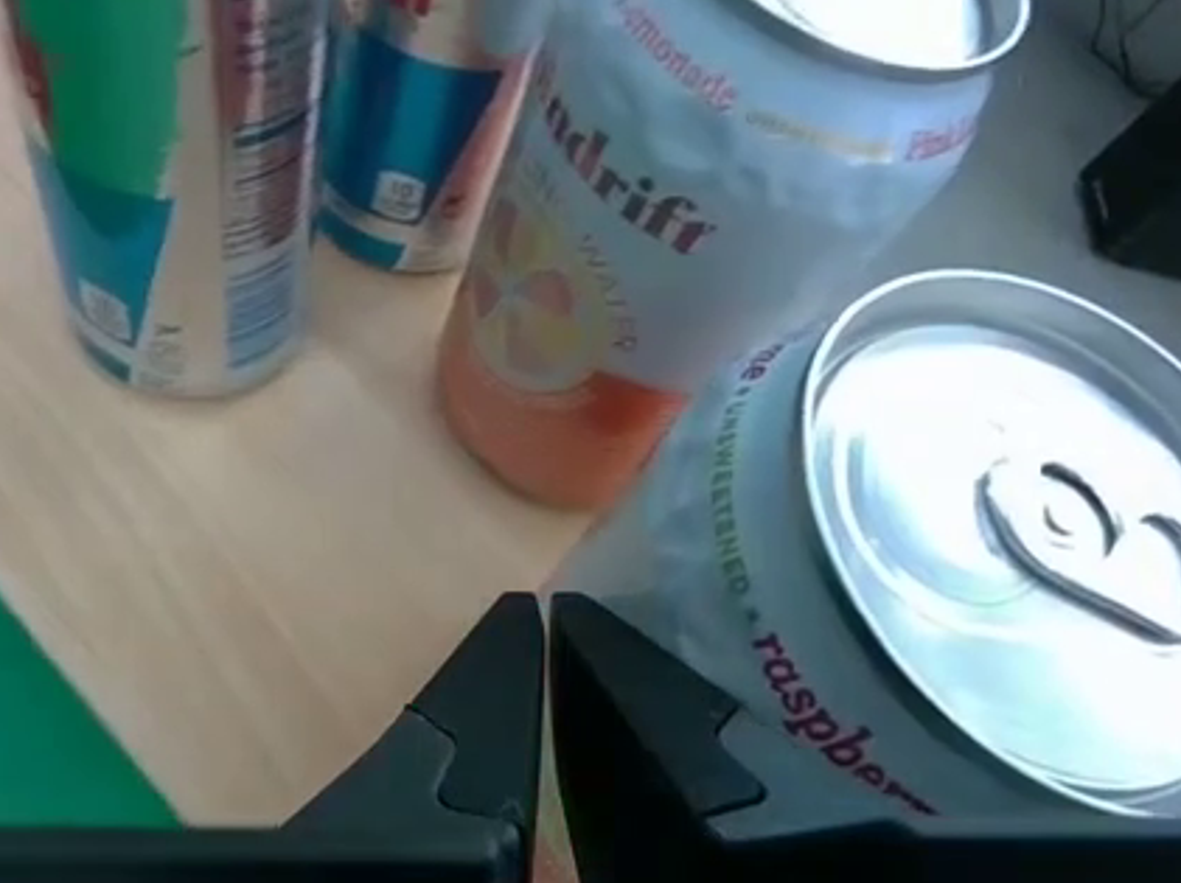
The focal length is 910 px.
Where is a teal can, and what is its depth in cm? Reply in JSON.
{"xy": [172, 71], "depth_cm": 12.9}
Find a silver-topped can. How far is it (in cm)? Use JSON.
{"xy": [957, 534], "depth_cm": 9.1}
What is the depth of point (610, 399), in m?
0.165
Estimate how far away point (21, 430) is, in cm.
19.8
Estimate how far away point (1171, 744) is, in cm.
8.7
